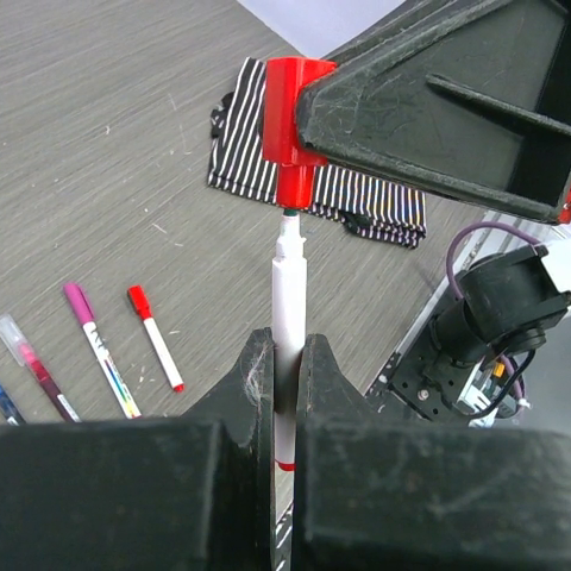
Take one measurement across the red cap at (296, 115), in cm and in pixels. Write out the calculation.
Actual size ~ 3.3 cm
Edges: (287, 207), (302, 57)
Size in pixels = sqrt((302 - 287)**2 + (207 - 57)**2) = 151 px
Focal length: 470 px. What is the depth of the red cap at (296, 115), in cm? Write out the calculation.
Depth = focal length * actual size / size in pixels = 470 * 3.3 / 151 = 10.3 cm
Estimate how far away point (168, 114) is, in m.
0.547
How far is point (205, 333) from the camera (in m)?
0.436
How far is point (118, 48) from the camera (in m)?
0.571
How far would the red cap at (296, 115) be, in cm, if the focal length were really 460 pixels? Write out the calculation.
Depth = focal length * actual size / size in pixels = 460 * 3.3 / 151 = 10.1 cm
